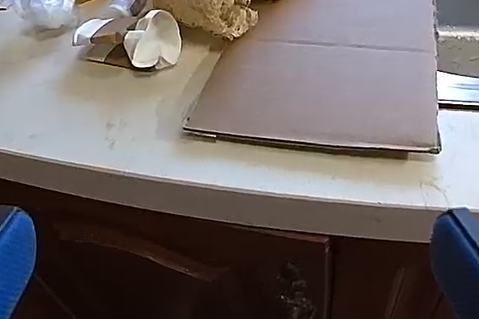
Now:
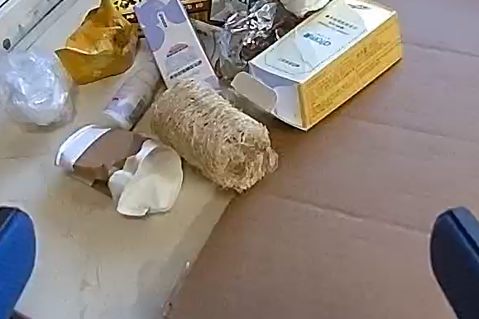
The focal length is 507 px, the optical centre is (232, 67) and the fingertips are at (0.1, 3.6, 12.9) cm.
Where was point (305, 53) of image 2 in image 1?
out of view
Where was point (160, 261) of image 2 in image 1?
[173, 96]
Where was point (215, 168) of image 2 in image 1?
[211, 15]
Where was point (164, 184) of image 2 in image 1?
[167, 47]
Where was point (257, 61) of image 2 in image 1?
out of view
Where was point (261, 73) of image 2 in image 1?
out of view
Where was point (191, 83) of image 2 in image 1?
out of view
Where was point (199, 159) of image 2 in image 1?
[198, 9]
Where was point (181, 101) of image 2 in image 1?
out of view
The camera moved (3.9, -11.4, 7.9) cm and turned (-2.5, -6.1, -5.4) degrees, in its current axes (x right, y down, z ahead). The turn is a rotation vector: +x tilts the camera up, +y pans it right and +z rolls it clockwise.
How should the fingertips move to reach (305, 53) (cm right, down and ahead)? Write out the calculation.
In image 1: out of view, so can't triangulate
Estimated depth ~ 34.8 cm
Right of the camera = (x - centre x) * depth / focal length = (305 - 232) * 34.8 / 507 = 5.0 cm
Down from the camera = (y - centre y) * depth / focal length = (53 - 67) * 34.8 / 507 = -1.0 cm
Offset = (right, down, depth) - fingertips = (5.0, -1.0, 34.8) - (0.1, 3.6, 12.9) = (4.9, -4.6, 21.9) cm
If I closed now, would that point be between the fingertips? no
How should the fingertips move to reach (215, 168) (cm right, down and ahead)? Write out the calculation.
In image 1: (211, 15)
Lens distortion: small
Corrected for the turn = (211, 15) rotated by (2.5, 6.1, 5.4) degrees = (271, -7)
Shift in y = -7 - 168 = -175 px
Pixels from centre = -7 - 67 = -74 px
Depth = (focal length * move down - pixels from centre * move ahead) / shift = (507 * (-11.4) - (-74) * 7.9) / (-175) = (-5779.8 - (-584.6)) / (-175) = -5195.2 / (-175) = 29.7 cm
Right of the camera = (x - centre x) * depth / focal length = (215 - 232) * 29.7 / 507 = -1.0 cm
Down from the camera = (y - centre y) * depth / focal length = (168 - 67) * 29.7 / 507 = 5.9 cm
Offset = (right, down, depth) - fingertips = (-1.0, 5.9, 29.7) - (0.1, 3.6, 12.9) = (-1.1, 2.3, 16.8) cm
If I closed now, would that point be between the fingertips? no
